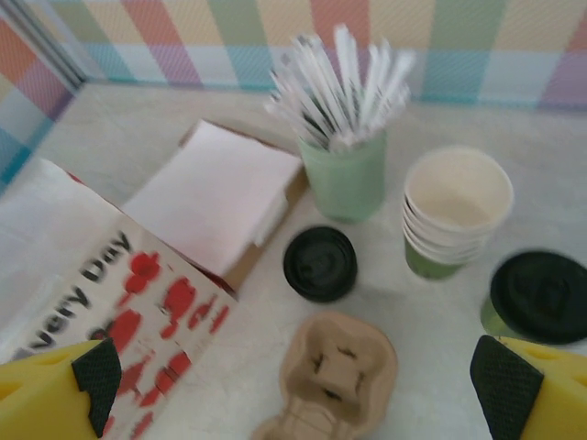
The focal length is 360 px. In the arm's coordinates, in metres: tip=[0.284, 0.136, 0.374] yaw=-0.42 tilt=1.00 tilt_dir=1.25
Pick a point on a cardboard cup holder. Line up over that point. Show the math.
Cardboard cup holder: pixel (339, 367)
Spot straight below the gripper: (345, 412)
Offset right in the image ≈ -0.004 m
Offset up in the image ≈ 0.044 m
Image right, in the arm's axes = (cos(yaw), sin(yaw)) = (cos(-0.42), sin(-0.42)) = (0.913, -0.408)
Image up, in the arm's axes = (-sin(yaw), cos(yaw)) = (0.408, 0.913)
Move = offset right × image right + offset up × image up = -0.004 × (0.913, -0.408) + 0.044 × (0.408, 0.913) = (0.014, 0.042) m
Target = tip + move = (0.284, 0.136) + (0.014, 0.042) = (0.298, 0.178) m
Length of the move = √(0.014² + 0.042²) = 0.044 m
Lined up before moving (within 0.02 m)? 0.044 ≥ 0.02, so no
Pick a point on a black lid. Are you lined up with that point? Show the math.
Black lid: pixel (321, 258)
Spot straight below the gripper: (345, 412)
Offset right in the image ≈ -0.018 m
Offset up in the image ≈ 0.173 m
Image right, in the arm's axes = (cos(yaw), sin(yaw)) = (cos(-0.42), sin(-0.42)) = (0.913, -0.408)
Image up, in the arm's axes = (-sin(yaw), cos(yaw)) = (0.408, 0.913)
Move = offset right × image right + offset up × image up = -0.018 × (0.913, -0.408) + 0.173 × (0.408, 0.913) = (0.054, 0.165) m
Target = tip + move = (0.284, 0.136) + (0.054, 0.165) = (0.338, 0.301) m
Length of the move = √(0.054² + 0.165²) = 0.174 m
Lined up (within 0.02 m)? 0.174 ≥ 0.02, so no
